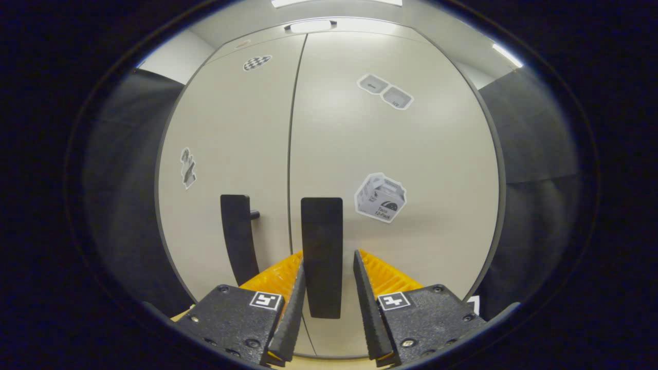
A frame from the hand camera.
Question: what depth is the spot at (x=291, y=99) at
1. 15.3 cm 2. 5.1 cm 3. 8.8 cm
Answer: 1.

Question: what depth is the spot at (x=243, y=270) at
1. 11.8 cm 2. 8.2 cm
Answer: 1.

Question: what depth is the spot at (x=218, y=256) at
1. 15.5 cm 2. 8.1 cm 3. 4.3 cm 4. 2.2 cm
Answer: 1.

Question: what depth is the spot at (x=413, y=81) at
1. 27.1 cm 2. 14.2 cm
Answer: 2.

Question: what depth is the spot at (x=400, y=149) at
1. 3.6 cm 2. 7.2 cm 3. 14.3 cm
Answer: 3.

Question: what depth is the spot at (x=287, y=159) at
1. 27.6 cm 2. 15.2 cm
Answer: 2.

